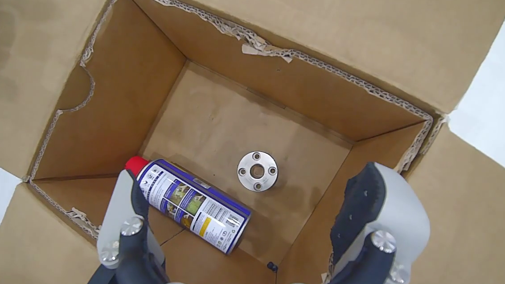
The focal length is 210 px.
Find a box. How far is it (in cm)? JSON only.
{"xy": [331, 55], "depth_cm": 15.1}
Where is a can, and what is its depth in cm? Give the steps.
Position in the image: (199, 207)
Edge pixels: (172, 218), (197, 177)
Size in the image = sqrt((197 - 172)^2 + (218 - 177)^2) = 48 px
Actual size ≈ 6.2 cm
Distance from the camera = focal length * actual size / size in the image = 210 * 6.2 / 48 = 27.1 cm
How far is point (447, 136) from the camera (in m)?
0.138
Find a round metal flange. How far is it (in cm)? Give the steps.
Position in the image: (256, 167)
Edge pixels: (237, 171), (277, 171)
Size in the image = 277 - 237 = 40 px
Actual size ≈ 5.8 cm
Distance from the camera = focal length * actual size / size in the image = 210 * 5.8 / 40 = 30.4 cm
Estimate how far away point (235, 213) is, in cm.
26.8
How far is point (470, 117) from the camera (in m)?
0.270
